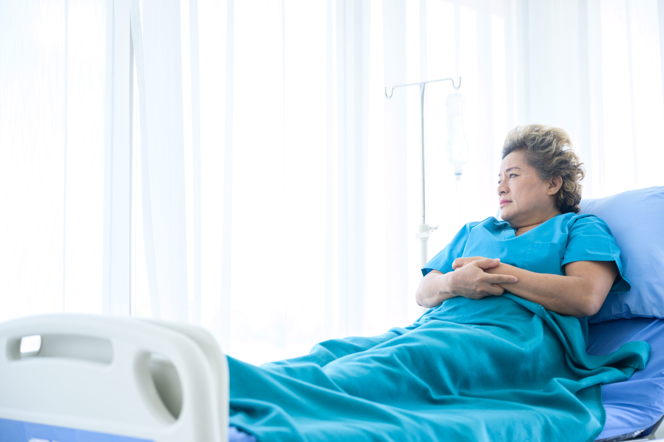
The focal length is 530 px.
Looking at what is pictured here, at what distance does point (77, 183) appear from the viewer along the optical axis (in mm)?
1938

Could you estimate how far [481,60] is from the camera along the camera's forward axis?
3.06 metres

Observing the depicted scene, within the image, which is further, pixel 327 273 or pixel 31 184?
pixel 327 273

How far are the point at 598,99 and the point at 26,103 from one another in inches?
109

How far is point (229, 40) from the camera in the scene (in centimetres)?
226

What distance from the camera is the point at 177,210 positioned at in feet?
6.83

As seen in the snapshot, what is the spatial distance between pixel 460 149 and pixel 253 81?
0.95m

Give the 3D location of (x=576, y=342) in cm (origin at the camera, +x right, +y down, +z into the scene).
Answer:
(63, 31, 136)

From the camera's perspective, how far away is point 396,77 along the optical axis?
9.18 ft

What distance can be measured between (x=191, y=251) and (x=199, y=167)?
34 cm

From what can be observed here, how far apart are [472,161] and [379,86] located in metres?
0.73

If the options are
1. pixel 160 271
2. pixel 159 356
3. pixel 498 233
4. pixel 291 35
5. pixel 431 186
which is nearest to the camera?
pixel 159 356

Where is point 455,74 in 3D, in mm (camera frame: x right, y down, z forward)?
(703, -831, 3000)

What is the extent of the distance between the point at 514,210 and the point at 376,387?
89 centimetres

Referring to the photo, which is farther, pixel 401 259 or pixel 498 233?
pixel 401 259

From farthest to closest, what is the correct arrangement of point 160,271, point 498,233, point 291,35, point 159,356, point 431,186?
point 431,186 → point 291,35 → point 160,271 → point 498,233 → point 159,356

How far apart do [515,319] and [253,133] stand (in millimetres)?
1411

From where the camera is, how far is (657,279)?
1423 mm

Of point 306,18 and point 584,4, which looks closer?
point 306,18

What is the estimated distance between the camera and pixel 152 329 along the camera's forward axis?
667mm

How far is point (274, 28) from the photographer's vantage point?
240 centimetres

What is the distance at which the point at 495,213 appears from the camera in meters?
2.88

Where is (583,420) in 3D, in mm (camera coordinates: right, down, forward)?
(529, 419, 1106)
